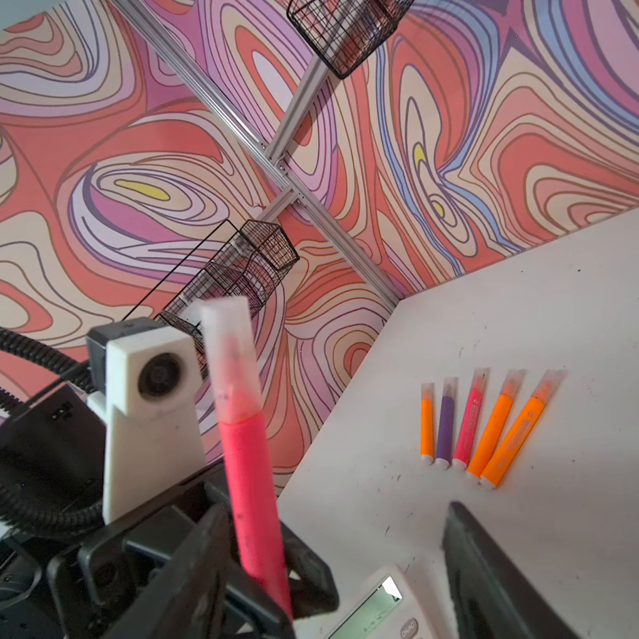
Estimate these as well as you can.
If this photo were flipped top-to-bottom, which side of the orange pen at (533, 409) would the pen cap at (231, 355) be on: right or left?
left
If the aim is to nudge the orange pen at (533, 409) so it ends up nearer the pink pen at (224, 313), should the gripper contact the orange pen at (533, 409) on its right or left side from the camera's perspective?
right
